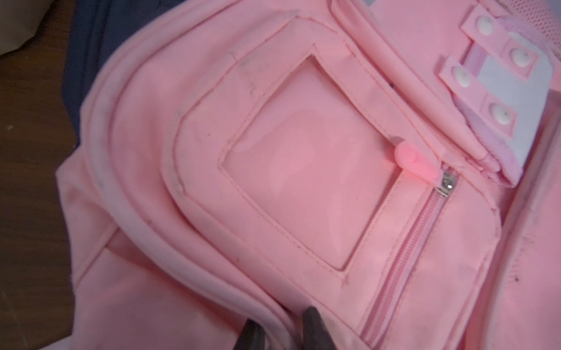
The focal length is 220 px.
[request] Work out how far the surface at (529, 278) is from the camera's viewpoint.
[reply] 12.6cm
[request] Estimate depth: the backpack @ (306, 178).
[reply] 10.4cm
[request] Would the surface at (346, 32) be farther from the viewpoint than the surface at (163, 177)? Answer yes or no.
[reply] Yes
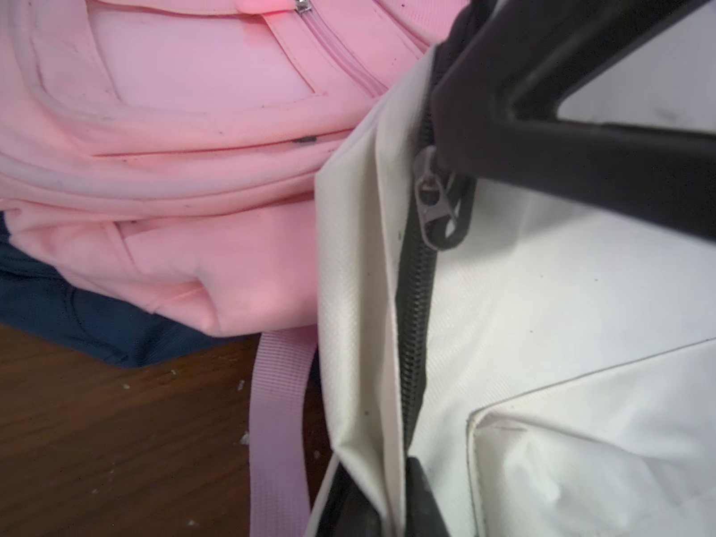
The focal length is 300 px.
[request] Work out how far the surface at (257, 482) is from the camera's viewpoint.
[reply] 13.5cm
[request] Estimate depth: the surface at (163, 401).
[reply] 14.4cm
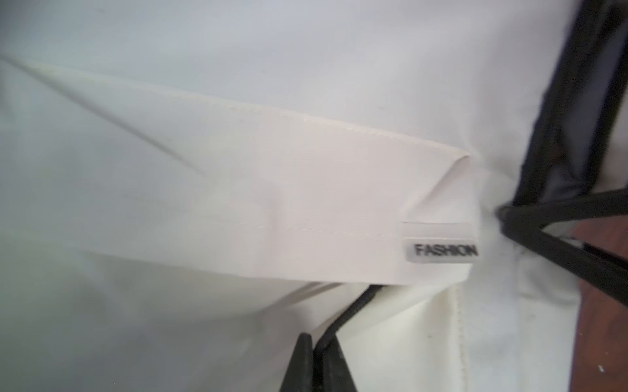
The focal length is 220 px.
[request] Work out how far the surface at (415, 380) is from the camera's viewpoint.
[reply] 9.4cm
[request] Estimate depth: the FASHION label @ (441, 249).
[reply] 9.6cm
